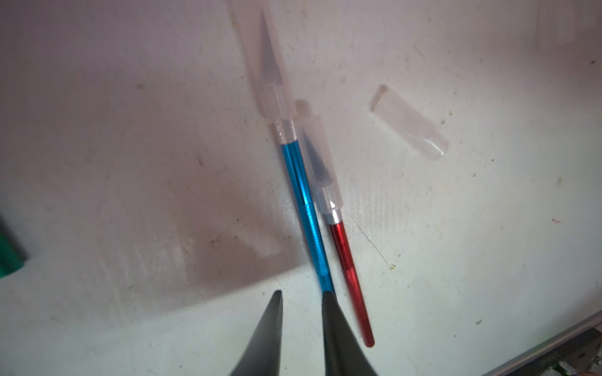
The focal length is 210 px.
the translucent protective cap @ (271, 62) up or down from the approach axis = up
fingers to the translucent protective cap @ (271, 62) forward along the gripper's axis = 1.2 inches
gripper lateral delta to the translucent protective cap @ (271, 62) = 0.5 inches to the left
